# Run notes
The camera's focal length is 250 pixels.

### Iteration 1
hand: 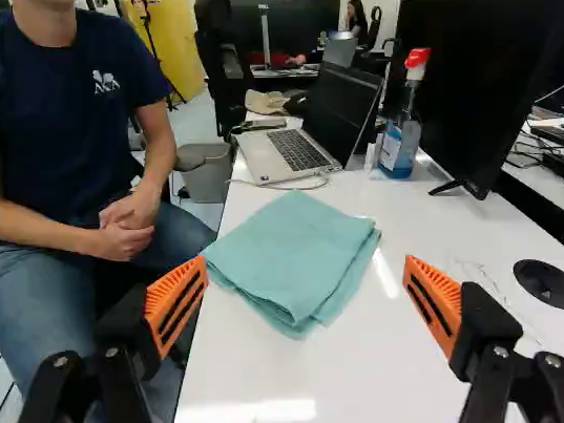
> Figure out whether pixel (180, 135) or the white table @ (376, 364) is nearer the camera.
The white table @ (376, 364)

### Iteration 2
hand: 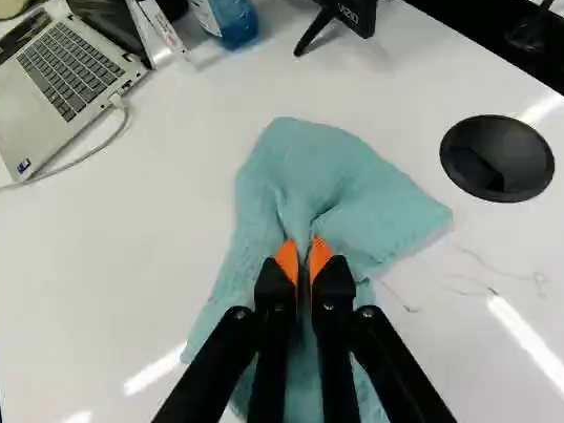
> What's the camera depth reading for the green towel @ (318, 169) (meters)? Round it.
0.22 meters

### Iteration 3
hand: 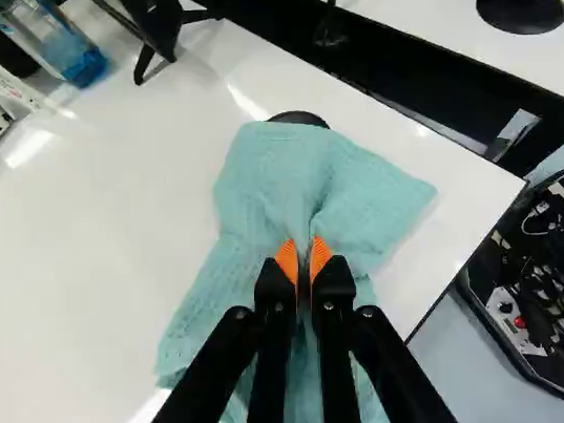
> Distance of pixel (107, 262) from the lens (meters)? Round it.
0.26 meters
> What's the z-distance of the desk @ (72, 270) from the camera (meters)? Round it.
0.27 meters
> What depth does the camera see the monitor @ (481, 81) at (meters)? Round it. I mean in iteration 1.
0.40 meters
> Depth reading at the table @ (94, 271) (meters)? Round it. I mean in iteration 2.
0.26 meters
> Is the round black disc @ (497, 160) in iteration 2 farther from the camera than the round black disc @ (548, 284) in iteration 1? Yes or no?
No
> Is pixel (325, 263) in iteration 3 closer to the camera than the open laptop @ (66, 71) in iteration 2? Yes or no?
Yes
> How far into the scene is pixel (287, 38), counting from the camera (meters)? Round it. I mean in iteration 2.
0.33 meters
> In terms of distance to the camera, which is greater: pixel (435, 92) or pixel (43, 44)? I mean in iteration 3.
Pixel (43, 44)
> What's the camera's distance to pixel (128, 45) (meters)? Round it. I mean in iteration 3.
0.39 meters
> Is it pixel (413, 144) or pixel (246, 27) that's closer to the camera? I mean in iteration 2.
Pixel (413, 144)
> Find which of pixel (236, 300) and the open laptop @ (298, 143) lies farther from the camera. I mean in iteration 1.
The open laptop @ (298, 143)
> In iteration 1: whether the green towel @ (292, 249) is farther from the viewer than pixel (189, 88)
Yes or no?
No
